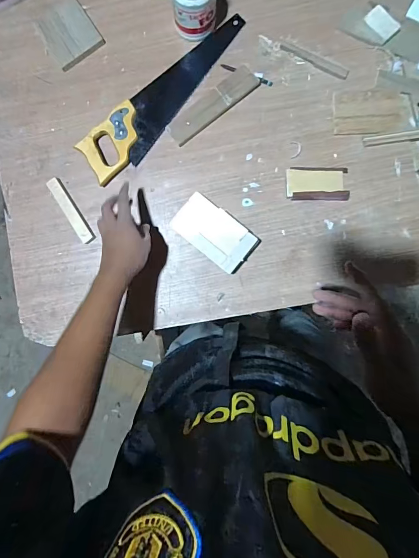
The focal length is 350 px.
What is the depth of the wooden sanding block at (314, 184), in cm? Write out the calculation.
Opposite edges: (286, 191), (349, 191)
Actual size ~ 11.5 cm
Apparent size = 349 - 286 = 63 px
Depth = focal length * actual size / apparent size = 350 * 11.5 / 63 = 63.9 cm
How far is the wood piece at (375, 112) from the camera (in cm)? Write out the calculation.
Opposite edges: (332, 115), (407, 109)
Actual size ~ 13.9 cm
Apparent size = sqrt((407 - 332)**2 + (115 - 109)**2) = 75 px
Depth = focal length * actual size / apparent size = 350 * 13.9 / 75 = 64.9 cm
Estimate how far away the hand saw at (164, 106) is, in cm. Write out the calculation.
Opposite edges: (90, 167), (245, 21)
Actual size ~ 40.4 cm
Apparent size = sqrt((245 - 90)**2 + (167 - 21)**2) = 213 px
Depth = focal length * actual size / apparent size = 350 * 40.4 / 213 = 66.4 cm
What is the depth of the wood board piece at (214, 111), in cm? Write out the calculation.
Opposite edges: (171, 137), (254, 73)
Actual size ~ 19.8 cm
Apparent size = sqrt((254 - 171)**2 + (137 - 73)**2) = 105 px
Depth = focal length * actual size / apparent size = 350 * 19.8 / 105 = 66.0 cm
